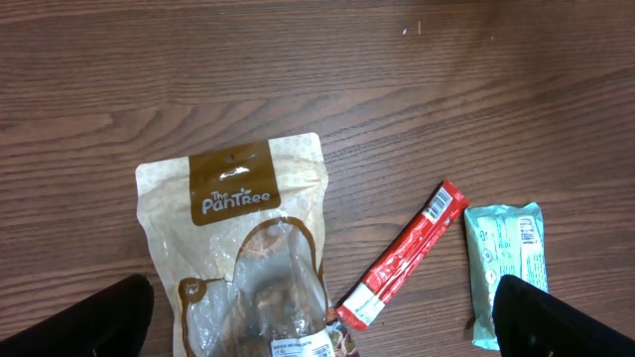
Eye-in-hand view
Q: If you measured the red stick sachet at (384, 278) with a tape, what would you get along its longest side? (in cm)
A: 15.8 centimetres.
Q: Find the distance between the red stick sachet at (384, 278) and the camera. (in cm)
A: 28.6 centimetres.
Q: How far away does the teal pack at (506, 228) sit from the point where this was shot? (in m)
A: 0.296 metres.
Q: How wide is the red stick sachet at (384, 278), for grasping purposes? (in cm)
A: 2.9 centimetres.
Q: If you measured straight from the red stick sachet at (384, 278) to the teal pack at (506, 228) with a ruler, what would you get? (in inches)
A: 4.9 inches.
